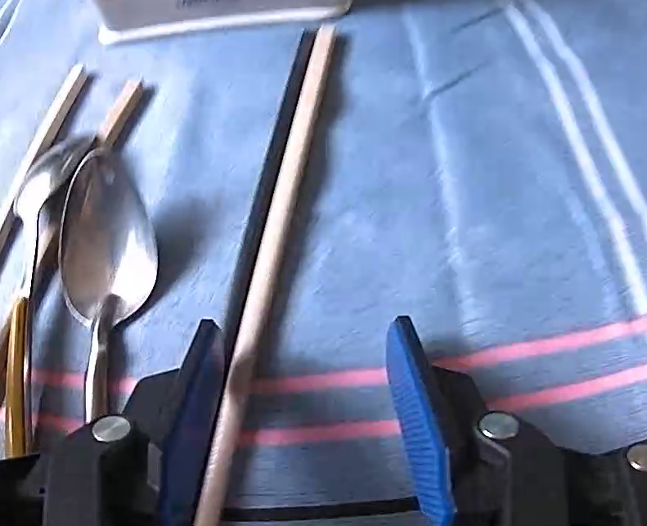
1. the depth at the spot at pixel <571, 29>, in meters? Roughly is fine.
roughly 0.19 m
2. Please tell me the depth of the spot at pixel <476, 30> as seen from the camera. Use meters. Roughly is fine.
roughly 0.20 m
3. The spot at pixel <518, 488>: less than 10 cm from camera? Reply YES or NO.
YES
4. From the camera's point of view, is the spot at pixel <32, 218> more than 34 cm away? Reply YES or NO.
NO
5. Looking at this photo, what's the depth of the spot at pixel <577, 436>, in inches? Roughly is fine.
roughly 5 in
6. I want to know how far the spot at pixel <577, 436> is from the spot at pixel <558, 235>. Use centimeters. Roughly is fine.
roughly 6 cm
